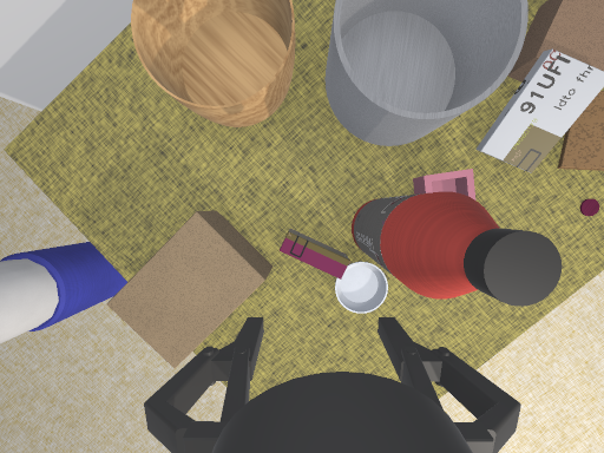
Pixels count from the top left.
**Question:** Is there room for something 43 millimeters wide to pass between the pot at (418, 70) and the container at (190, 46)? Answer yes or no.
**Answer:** No.

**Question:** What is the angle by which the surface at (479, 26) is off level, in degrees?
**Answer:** 90°.

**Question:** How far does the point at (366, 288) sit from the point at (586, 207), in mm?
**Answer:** 258 millimeters.

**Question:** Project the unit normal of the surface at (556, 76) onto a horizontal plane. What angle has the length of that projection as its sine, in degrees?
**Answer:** 23°.

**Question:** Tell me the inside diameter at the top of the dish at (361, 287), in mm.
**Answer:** 54 millimeters.

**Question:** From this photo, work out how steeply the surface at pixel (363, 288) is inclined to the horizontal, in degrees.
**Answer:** 0°.

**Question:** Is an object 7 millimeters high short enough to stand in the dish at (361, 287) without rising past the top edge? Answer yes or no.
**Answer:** Yes.

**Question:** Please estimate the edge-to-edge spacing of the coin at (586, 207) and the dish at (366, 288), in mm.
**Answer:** 230 millimeters.

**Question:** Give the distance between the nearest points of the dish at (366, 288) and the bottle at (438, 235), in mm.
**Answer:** 7 millimeters.

